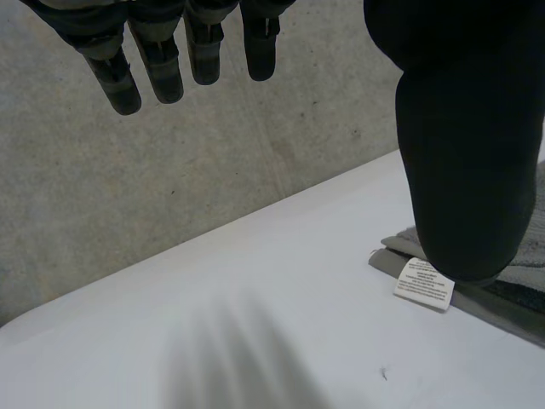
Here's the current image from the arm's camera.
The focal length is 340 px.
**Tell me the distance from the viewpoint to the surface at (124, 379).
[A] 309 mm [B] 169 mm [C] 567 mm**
A

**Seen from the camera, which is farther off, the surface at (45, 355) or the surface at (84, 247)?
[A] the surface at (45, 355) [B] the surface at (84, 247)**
B

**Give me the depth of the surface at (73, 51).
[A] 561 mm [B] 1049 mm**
A

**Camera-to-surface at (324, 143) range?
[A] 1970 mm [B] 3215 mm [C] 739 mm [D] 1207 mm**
C

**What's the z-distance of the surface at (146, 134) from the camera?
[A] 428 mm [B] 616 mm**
B

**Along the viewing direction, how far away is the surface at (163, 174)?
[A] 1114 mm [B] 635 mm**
B

